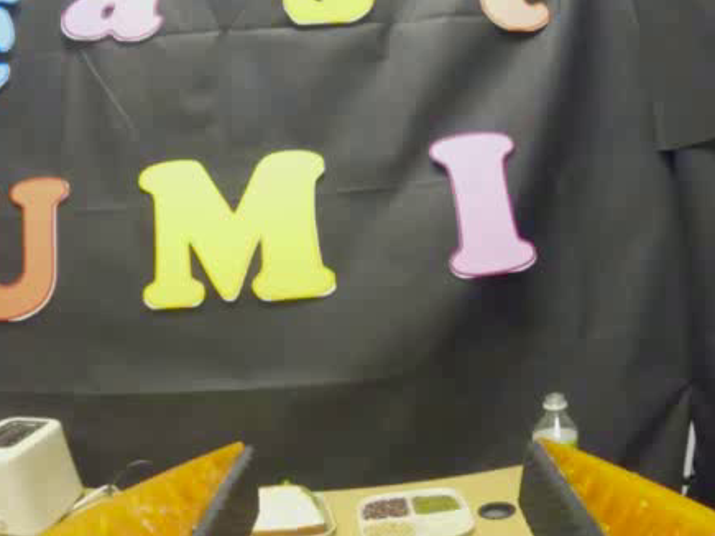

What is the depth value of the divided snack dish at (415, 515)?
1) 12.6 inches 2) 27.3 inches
2
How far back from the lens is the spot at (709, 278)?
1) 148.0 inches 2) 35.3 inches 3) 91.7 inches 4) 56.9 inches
2
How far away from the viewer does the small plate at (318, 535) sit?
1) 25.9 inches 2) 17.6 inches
1
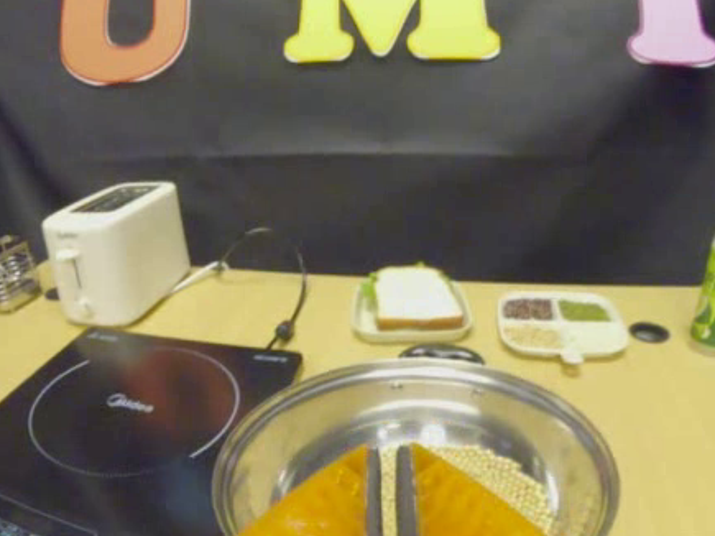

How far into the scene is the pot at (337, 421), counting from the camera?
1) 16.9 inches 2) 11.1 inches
1
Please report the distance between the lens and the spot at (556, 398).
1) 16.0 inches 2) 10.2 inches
1
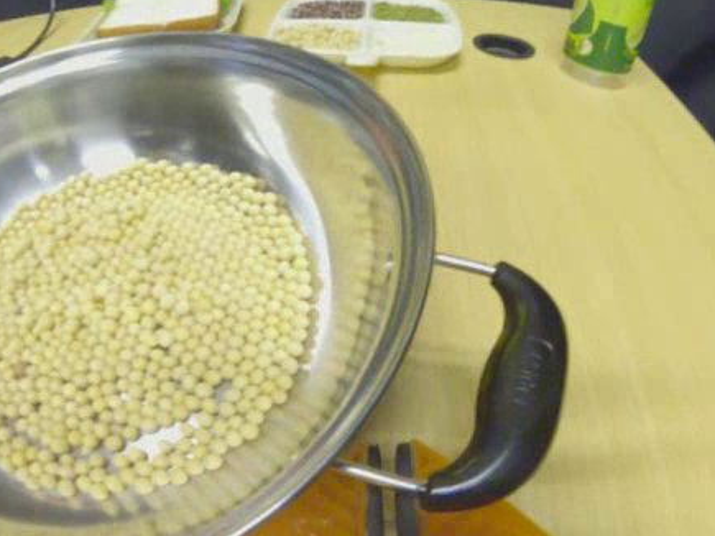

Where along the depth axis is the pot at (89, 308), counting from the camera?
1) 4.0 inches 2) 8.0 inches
2
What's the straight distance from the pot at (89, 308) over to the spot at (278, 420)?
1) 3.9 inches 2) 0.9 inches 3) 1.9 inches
1
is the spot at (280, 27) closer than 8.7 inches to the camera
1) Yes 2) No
2
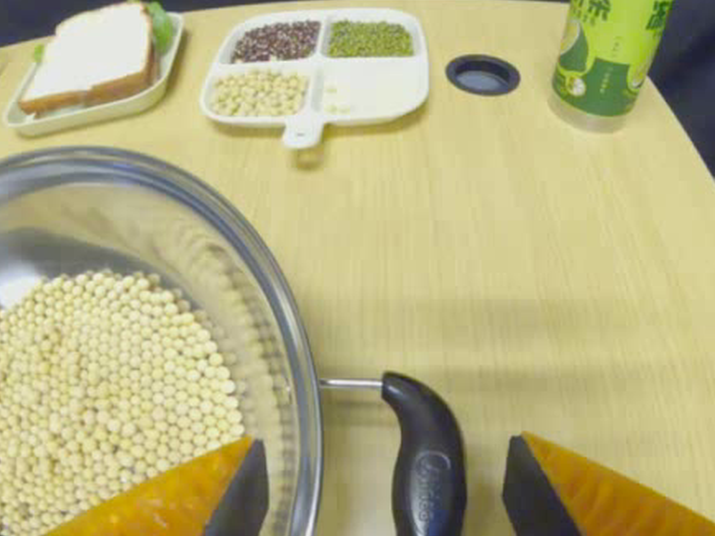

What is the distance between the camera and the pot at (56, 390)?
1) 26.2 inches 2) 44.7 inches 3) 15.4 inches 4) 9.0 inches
4
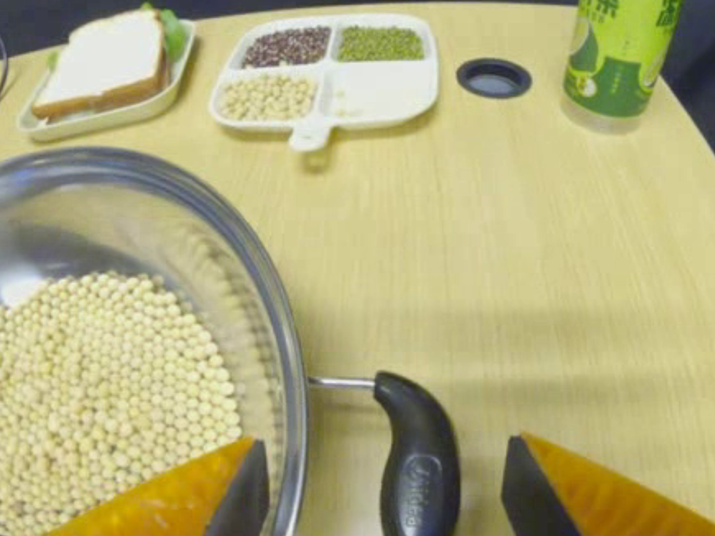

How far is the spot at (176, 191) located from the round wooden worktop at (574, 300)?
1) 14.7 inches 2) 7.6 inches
2
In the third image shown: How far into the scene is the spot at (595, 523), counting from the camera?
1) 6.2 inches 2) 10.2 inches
1
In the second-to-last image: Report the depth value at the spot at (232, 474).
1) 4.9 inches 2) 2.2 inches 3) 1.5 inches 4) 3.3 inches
1
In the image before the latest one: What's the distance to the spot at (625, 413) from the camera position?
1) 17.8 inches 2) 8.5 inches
2
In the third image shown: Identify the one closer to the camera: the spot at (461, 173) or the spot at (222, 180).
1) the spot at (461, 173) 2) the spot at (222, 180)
2
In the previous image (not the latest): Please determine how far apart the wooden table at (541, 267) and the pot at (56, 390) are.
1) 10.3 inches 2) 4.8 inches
1
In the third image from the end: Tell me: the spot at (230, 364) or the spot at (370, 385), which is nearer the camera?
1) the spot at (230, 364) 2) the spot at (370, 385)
2
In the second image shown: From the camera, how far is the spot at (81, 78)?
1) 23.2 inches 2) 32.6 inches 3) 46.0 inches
2
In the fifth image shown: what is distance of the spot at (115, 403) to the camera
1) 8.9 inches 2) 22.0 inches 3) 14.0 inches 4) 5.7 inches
1
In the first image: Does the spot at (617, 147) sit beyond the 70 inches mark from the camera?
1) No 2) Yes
1
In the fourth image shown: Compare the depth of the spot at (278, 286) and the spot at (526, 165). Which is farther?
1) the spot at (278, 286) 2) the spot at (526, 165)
2
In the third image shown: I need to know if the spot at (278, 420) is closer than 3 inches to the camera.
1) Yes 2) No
2
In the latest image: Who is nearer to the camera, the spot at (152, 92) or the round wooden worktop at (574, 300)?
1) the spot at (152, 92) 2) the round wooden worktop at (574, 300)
2
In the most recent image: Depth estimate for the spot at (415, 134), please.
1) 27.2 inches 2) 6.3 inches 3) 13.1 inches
3
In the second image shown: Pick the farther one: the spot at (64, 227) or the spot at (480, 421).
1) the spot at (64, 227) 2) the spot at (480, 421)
1
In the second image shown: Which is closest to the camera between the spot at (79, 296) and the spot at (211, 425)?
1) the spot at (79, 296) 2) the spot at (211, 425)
2
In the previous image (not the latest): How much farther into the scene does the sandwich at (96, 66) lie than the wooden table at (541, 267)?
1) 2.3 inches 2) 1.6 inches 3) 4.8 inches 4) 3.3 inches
4
